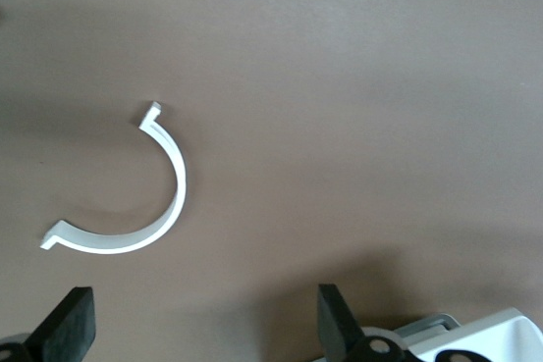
**my fingertips and the white C-shaped clip at (64, 233), less than 43 cm apart? Return JSON.**
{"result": true}

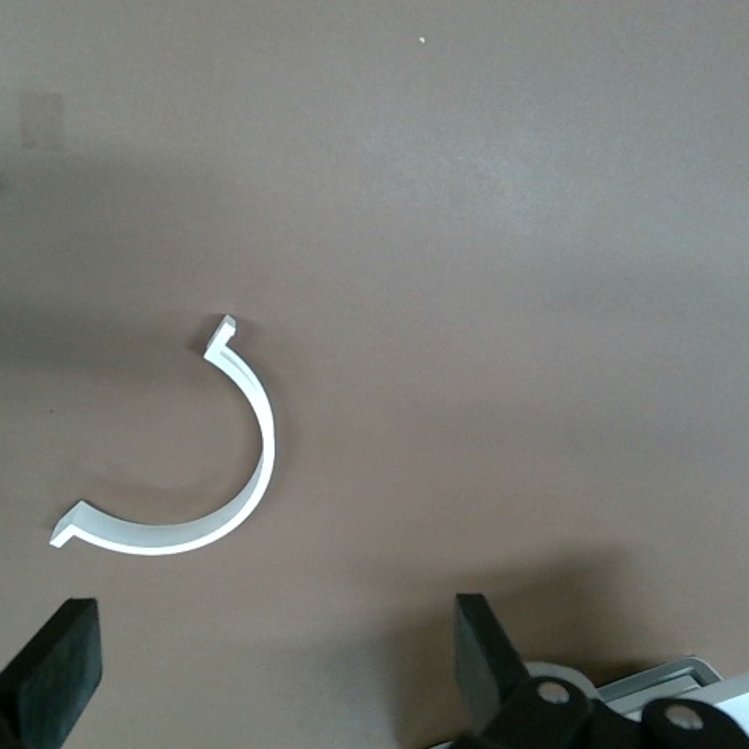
**my fingertips and the white C-shaped clip at (124, 537), less than 11 cm apart? Return JSON.**
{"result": false}

